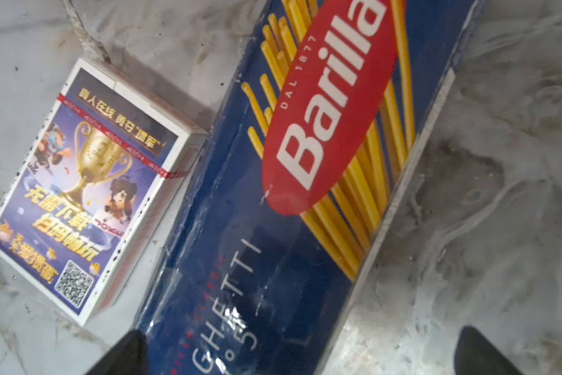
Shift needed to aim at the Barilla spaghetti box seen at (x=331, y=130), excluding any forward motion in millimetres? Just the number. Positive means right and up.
(+11, +36)

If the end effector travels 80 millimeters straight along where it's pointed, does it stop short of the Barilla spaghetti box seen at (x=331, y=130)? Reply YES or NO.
NO

